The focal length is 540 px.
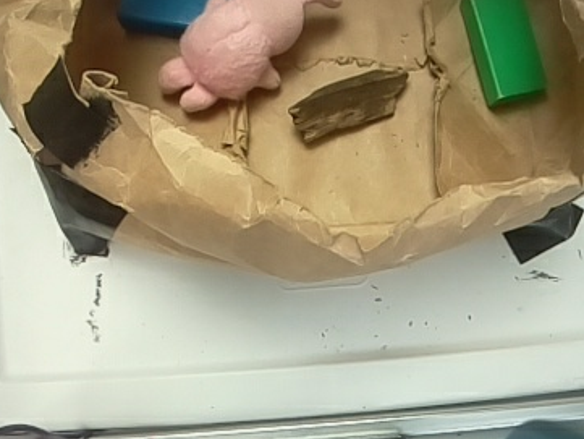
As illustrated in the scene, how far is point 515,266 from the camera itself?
28.1 cm

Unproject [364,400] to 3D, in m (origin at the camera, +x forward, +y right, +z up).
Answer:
(0.267, 0.038, -0.092)

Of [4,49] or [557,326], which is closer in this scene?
[4,49]

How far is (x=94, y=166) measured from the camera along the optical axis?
0.175m

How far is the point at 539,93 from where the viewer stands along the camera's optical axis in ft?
0.943

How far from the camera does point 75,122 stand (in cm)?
17.0

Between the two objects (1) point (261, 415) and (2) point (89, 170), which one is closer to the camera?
(2) point (89, 170)

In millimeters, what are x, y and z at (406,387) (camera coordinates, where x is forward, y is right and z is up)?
(268, 59, -86)

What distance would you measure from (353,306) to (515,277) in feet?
0.284

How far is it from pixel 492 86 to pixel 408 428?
7.23 inches

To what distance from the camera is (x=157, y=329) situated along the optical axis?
0.274 m

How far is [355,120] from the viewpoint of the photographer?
292 millimetres

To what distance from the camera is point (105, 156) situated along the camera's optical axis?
173mm

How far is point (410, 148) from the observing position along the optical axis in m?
0.296

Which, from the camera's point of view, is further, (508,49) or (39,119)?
(508,49)

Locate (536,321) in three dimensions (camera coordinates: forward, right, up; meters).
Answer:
(0.276, 0.128, -0.052)

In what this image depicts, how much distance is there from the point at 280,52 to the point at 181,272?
0.124 metres

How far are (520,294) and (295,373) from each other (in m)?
0.125

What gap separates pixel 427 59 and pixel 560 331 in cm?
16.2

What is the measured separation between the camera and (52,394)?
10.48 inches

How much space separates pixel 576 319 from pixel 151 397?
0.227 meters
